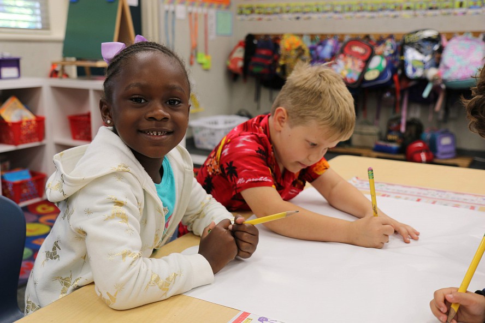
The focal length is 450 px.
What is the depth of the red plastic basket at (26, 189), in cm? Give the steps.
Edge pixels: (1, 186), (45, 186)
Actual size ≈ 26.2 cm
Size in pixels = 45 - 1 = 44 px
Distance from the camera = focal length × actual size / size in pixels = 450 × 26.2 / 44 = 268.0 cm
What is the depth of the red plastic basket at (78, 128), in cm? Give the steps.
Edge pixels: (81, 113), (81, 141)
Actual size ≈ 17.5 cm
Size in pixels = 141 - 113 = 28 px
Distance from the camera = focal length × actual size / size in pixels = 450 × 17.5 / 28 = 281.2 cm
